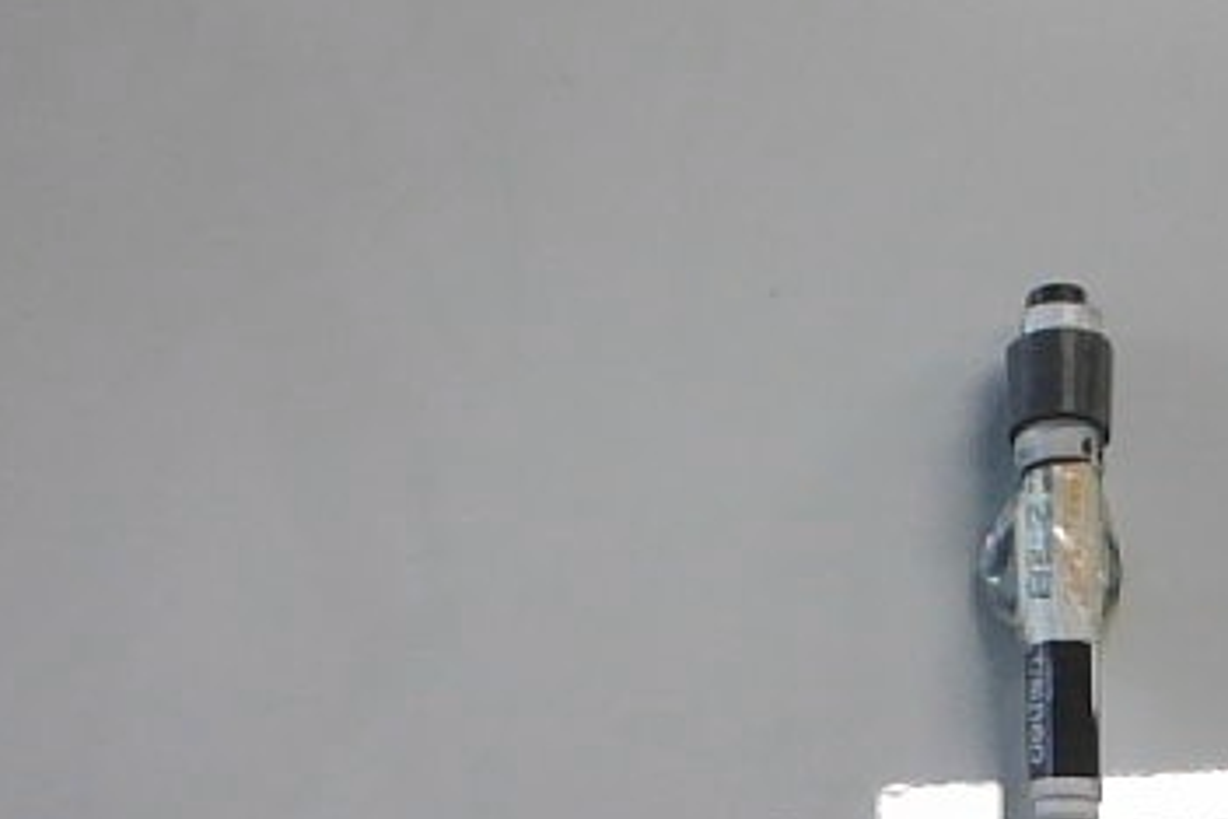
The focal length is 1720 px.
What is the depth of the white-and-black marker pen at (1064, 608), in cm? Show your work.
True size ≈ 1.9 cm
Opposite edges: (1017, 610), (1108, 607)
Apparent size = √((1108 − 1017)² + (610 − 607)²) = 91 px
Distance = focal length × true size / apparent size = 1720 × 1.9 / 91 = 35.9 cm
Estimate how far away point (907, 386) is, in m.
0.394
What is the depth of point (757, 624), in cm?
38.3
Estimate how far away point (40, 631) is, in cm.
38.5
